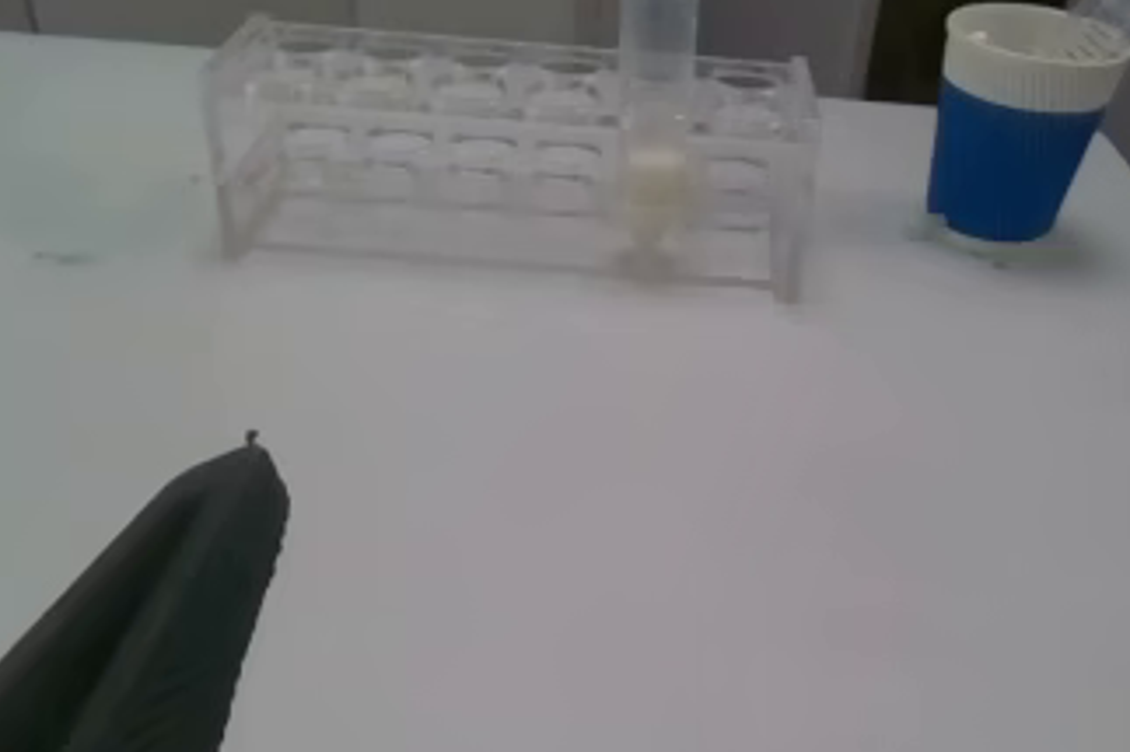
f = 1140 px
<question>how big is the cup @ (1037,61) lengthwise
A: 5.0 cm
B: 10.1 cm
C: 2.5 cm</question>
<answer>B</answer>
<question>What is the depth value of the cup @ (1037,61)?
A: 71.9 cm
B: 44.9 cm</question>
<answer>B</answer>
<question>Is the cup @ (1037,61) small enough across to fit a 10 cm opening?
A: No
B: Yes</question>
<answer>B</answer>
